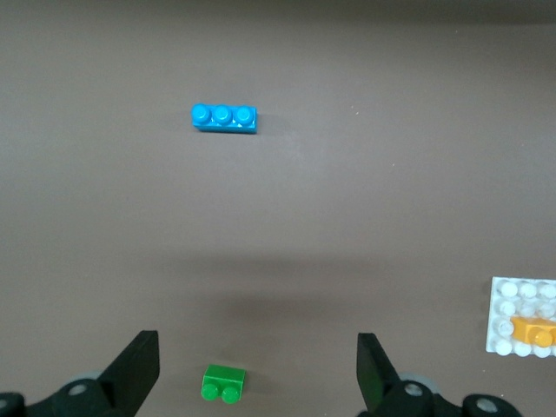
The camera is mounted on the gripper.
Expressed in the hand's own frame, the displacement to the green brick seen at (222,381) is 80 millimetres left, 230 millimetres down and 335 millimetres forward.
In the pointing direction, the distance still to close between the jaws and the blue three-stud brick seen at (209,117) is 343 millimetres.
Relative to the jaws, the side-to-side position of the blue three-stud brick seen at (209,117) is 94 millimetres left.
